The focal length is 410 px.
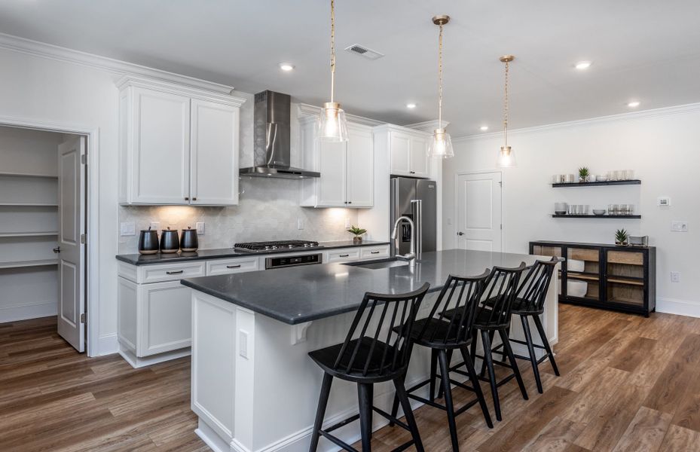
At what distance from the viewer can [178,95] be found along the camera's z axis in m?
3.69

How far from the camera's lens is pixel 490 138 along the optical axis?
6863mm

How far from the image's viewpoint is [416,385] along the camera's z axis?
2.62m

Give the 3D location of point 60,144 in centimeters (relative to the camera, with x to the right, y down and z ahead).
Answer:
(-303, -86, 430)

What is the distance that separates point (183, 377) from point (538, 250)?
16.4 feet

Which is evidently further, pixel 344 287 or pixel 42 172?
pixel 42 172

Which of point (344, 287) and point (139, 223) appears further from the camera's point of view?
point (139, 223)

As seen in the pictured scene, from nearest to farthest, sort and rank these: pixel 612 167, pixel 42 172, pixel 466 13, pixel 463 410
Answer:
pixel 463 410 < pixel 466 13 < pixel 42 172 < pixel 612 167

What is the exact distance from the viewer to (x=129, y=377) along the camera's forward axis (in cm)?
314

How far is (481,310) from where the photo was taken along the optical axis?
2766 mm

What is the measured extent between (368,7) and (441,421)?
2648 mm

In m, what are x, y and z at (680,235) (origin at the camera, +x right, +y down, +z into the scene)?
(4.15, 0.12, 5.15)

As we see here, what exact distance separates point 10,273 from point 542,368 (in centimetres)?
560

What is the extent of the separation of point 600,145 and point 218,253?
5293mm

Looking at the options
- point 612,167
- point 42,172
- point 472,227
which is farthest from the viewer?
point 472,227

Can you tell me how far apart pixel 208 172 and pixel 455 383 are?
9.40ft

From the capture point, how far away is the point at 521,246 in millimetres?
6504

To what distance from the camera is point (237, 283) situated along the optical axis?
2229 mm

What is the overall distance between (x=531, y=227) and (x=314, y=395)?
17.5 feet

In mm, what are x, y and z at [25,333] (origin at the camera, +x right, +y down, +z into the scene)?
(-3303, 1092, 4176)

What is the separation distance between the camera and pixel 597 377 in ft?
10.5

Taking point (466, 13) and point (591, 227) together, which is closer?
point (466, 13)

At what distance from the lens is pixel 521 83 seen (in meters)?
4.21
